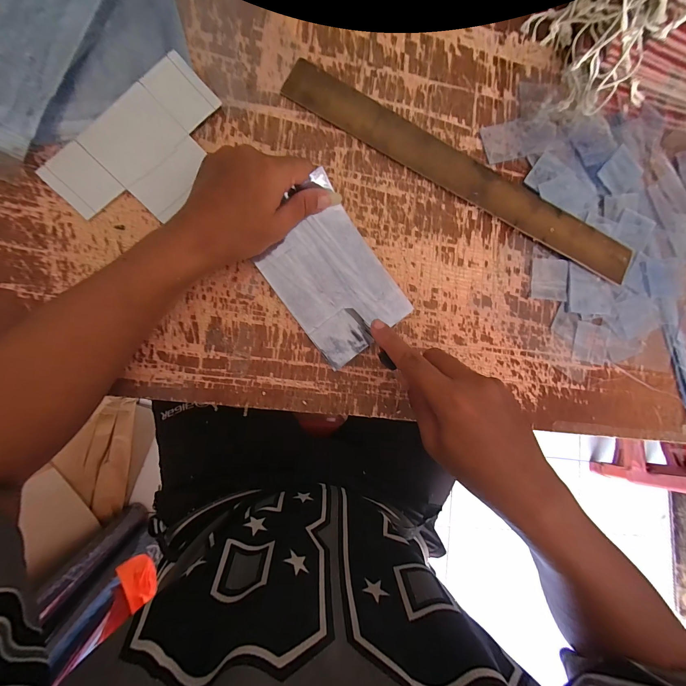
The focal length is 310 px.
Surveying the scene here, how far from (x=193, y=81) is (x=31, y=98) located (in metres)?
0.137

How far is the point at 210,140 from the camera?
304 millimetres

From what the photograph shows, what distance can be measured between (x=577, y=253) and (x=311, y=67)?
0.366 meters

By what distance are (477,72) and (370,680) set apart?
1.903 feet

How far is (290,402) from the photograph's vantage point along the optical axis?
30.6 cm

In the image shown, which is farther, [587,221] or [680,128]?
[680,128]

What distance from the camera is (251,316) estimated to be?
304 mm

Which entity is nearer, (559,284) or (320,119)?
(320,119)

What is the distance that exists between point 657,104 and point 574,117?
12.5 centimetres

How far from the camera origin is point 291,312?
30.9 cm

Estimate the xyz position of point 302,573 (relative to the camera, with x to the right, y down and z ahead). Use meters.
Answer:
(-0.034, 0.196, 0.259)

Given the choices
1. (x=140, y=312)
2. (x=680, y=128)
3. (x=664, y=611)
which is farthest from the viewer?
(x=680, y=128)

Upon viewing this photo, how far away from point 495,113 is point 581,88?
0.118m

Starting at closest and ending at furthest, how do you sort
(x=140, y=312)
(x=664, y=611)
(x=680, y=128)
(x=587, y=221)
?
(x=140, y=312) < (x=664, y=611) < (x=587, y=221) < (x=680, y=128)

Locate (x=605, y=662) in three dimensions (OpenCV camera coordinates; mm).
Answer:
(213, 260, 248)

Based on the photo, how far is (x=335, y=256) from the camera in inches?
12.35

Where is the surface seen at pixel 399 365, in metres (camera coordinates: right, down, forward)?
(0.048, 0.019, 0.261)

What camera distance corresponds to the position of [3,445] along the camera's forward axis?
0.214 m

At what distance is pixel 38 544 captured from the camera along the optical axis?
70.0 centimetres

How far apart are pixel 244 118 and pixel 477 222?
0.273m

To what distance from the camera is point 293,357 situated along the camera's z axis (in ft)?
1.015

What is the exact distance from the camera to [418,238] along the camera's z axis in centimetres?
33.7

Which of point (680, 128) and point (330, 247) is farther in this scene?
point (680, 128)
